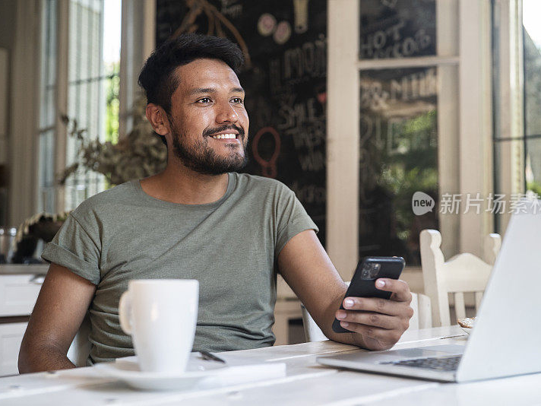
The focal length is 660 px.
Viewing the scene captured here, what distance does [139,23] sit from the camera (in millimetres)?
4035

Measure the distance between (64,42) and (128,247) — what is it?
3647 mm

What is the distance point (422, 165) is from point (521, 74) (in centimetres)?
53

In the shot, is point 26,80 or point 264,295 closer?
point 264,295

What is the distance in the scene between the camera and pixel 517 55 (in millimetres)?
2663

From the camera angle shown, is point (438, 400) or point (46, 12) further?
point (46, 12)

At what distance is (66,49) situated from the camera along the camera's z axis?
4.56 metres

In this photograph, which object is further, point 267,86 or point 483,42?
point 267,86

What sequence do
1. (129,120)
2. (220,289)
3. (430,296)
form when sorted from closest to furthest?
1. (220,289)
2. (430,296)
3. (129,120)

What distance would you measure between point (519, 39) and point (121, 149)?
1746mm

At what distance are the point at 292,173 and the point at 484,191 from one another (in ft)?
3.21

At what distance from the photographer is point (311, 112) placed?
3.19 m

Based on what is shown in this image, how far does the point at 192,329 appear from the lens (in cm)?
66

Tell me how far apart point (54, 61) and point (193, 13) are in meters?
1.49

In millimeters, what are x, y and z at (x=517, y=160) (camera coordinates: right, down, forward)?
(990, -169, 2647)

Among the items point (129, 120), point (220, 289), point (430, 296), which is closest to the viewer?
point (220, 289)

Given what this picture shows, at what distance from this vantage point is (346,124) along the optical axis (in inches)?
110

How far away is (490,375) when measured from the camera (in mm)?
721

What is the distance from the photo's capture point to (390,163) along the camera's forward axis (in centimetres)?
284

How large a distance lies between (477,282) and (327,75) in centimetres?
134

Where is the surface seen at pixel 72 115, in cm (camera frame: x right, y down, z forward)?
(-136, -60, 455)

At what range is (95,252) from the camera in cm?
129

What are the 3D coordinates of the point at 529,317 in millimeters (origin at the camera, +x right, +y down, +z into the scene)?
(280, 124, 713)
